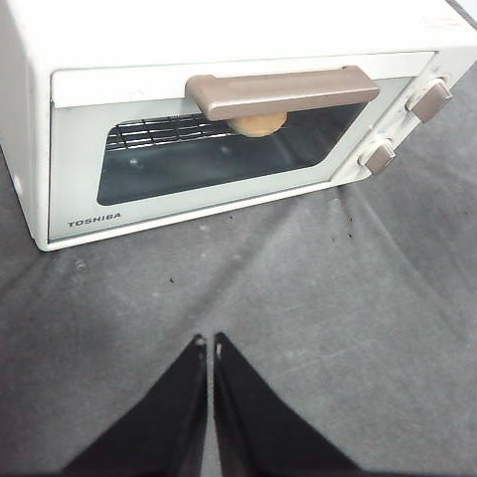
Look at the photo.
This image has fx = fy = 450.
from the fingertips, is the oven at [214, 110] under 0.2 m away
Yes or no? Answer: Yes
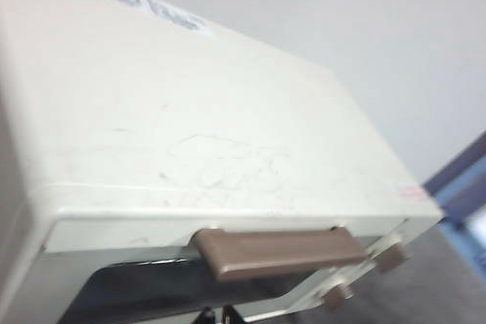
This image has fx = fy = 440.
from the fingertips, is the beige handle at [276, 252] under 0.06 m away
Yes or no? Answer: No
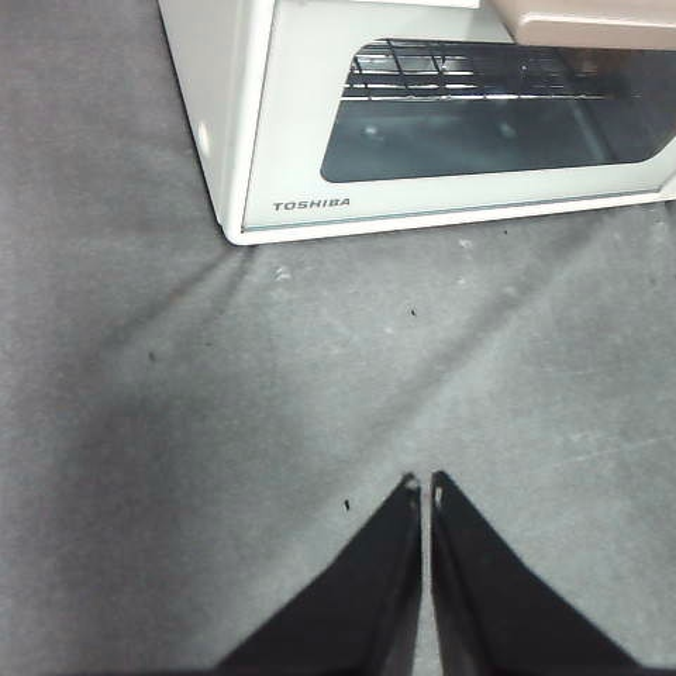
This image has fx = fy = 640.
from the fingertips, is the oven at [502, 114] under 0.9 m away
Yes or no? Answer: Yes
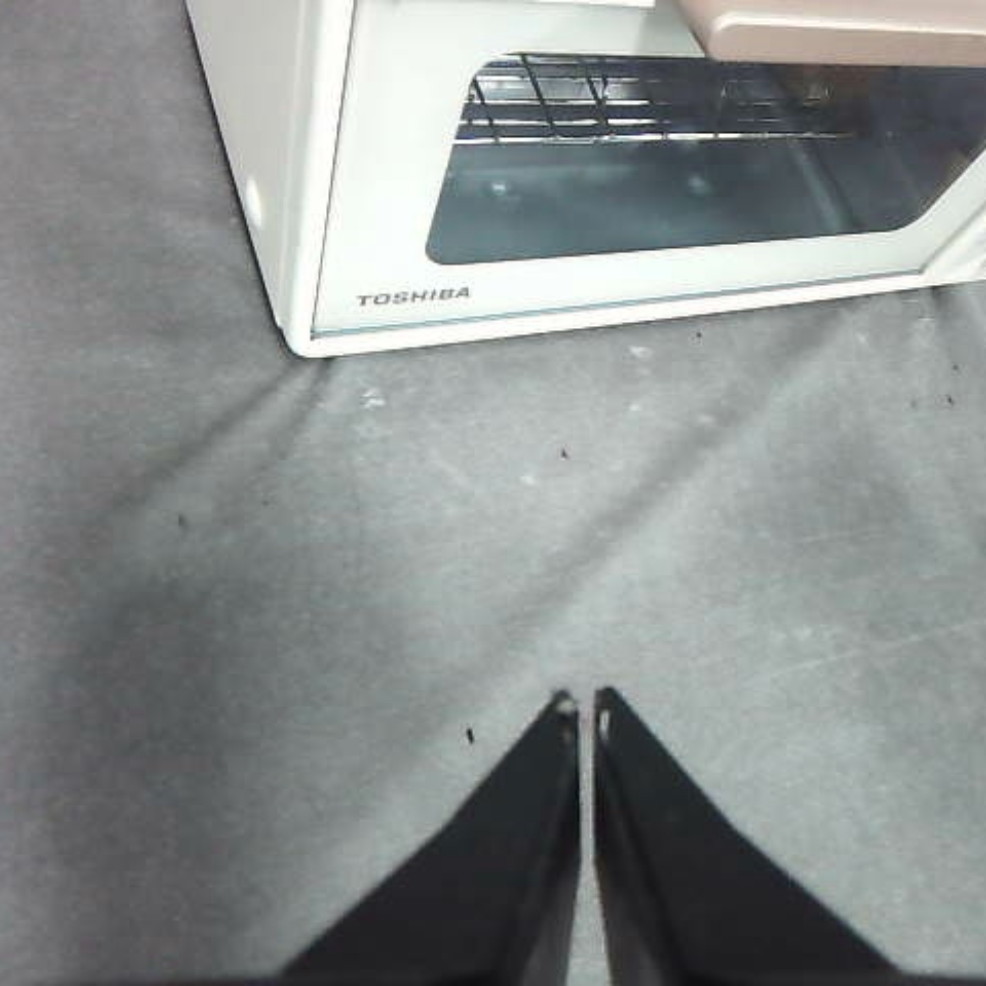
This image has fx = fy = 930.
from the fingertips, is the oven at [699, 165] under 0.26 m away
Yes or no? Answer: No
